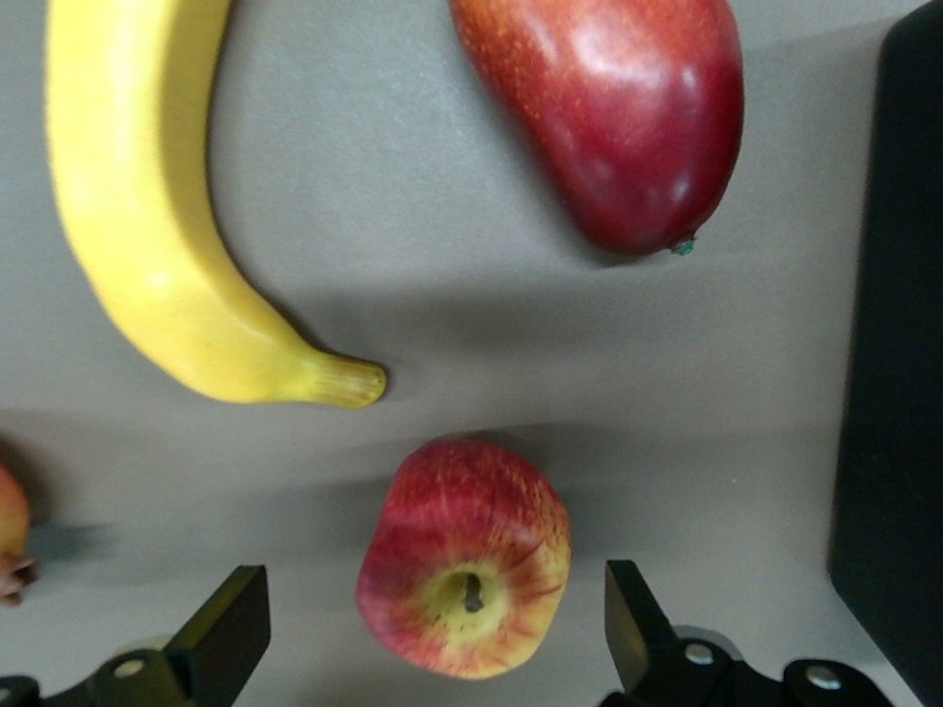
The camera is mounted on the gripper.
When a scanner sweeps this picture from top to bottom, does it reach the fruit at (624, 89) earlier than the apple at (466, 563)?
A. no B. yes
B

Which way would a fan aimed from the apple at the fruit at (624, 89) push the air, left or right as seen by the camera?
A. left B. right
B

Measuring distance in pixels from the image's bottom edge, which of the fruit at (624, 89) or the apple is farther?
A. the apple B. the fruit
B

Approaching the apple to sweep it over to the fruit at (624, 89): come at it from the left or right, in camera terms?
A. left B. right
A

